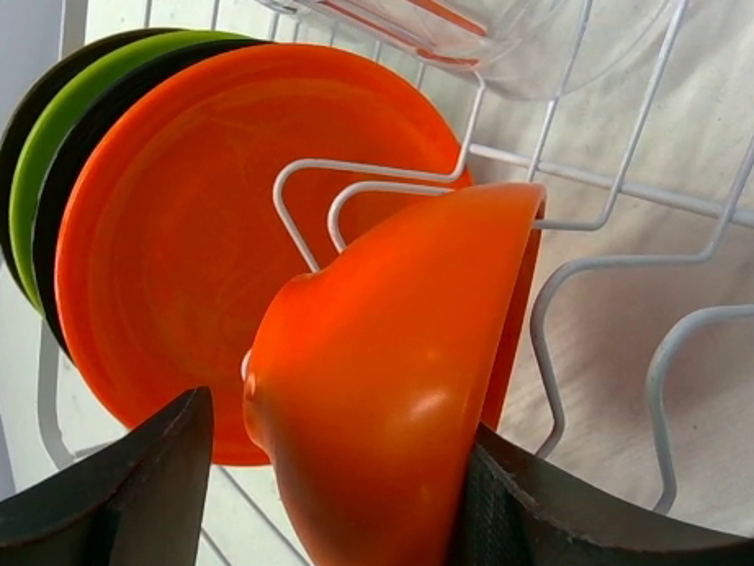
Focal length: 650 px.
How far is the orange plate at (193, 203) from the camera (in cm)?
20.8
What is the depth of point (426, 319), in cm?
11.2
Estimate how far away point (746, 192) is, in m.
0.176
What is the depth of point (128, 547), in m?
0.084
